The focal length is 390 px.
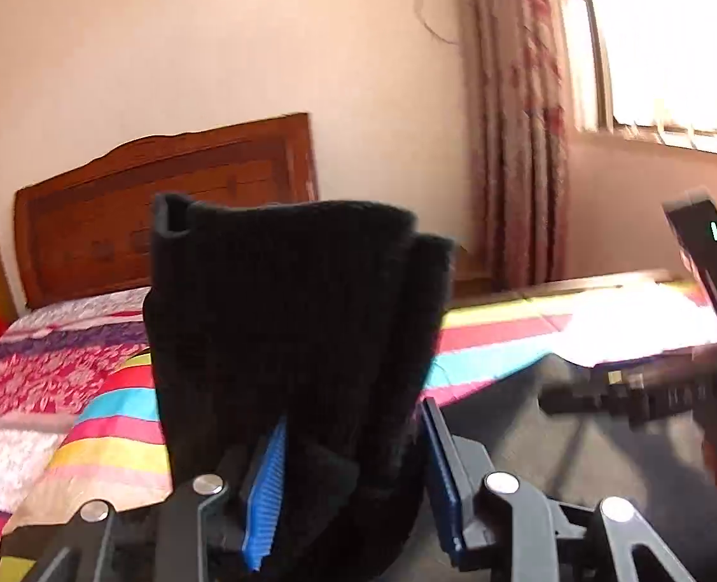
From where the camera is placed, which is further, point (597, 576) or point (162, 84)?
point (162, 84)

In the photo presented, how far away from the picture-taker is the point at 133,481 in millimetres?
318

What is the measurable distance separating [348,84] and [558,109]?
841 mm

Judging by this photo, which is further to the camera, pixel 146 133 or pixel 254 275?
pixel 146 133

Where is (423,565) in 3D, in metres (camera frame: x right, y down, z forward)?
(0.046, 0.191, 0.224)

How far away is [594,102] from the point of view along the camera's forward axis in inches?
41.61

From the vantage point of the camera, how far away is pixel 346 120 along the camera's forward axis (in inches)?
59.76

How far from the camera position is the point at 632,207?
0.90 m

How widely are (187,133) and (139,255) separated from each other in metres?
0.54

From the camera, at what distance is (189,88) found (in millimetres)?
1379

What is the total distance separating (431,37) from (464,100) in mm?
320

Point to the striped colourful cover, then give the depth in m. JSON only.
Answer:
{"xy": [92, 423], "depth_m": 0.409}

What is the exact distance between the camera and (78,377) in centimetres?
87.0

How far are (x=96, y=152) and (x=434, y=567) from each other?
186.9 cm

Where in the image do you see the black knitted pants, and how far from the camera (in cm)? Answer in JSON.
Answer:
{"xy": [289, 341], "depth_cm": 10.2}

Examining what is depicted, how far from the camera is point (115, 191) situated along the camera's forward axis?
138.9 cm

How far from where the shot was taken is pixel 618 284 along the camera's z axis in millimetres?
714

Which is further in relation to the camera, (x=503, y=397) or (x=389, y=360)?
(x=503, y=397)

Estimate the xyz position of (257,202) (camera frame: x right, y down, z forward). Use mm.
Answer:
(-391, -347, 1475)
